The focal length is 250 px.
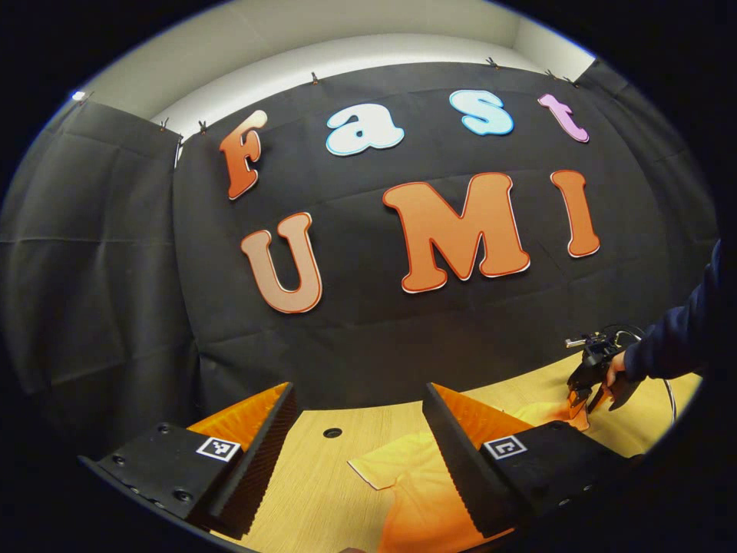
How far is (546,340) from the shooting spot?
621mm

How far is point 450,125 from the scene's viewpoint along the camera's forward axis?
63.9cm

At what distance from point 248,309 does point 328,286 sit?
0.333 meters

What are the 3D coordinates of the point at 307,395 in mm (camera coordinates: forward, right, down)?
(735, -207, 467)

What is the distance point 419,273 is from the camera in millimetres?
651

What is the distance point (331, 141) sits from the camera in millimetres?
724

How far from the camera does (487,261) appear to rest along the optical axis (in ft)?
2.035

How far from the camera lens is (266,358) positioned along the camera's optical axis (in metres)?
0.773

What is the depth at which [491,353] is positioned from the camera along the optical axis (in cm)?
63.5

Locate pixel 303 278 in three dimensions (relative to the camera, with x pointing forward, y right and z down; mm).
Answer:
(732, -198, 6)

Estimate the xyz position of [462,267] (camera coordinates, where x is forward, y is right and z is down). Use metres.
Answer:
(0.630, 0.255, -0.028)

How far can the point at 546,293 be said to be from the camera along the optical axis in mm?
617

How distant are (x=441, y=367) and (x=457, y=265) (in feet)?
1.121

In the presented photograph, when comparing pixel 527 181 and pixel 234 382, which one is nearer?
pixel 527 181

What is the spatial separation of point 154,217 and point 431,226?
1102mm

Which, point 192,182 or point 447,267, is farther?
point 192,182

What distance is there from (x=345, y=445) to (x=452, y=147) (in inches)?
40.31

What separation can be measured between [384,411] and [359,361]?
21.0 centimetres

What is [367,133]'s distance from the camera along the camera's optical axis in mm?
703

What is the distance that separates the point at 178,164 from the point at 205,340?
3.337ft
